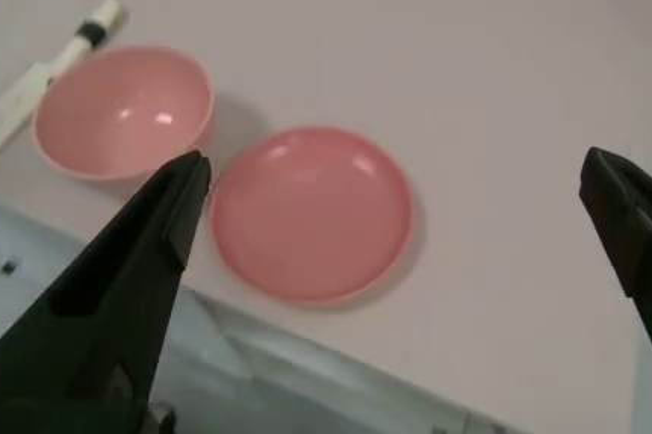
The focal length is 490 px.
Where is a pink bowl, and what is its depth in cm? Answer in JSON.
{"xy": [124, 111], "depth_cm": 47.3}
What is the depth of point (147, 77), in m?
0.459
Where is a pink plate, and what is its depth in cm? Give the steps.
Location: (312, 212)
Opposite edges: (224, 261), (402, 171)
Apparent size = sqrt((402 - 224)^2 + (261 - 171)^2) = 199 px
Physical size ≈ 17.0 cm
Depth = focal length * physical size / apparent size = 490 * 17.0 / 199 = 41.9 cm
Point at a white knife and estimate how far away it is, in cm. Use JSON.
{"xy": [24, 94], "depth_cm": 50.2}
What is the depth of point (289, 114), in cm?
49.4
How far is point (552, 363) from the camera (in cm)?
36.9
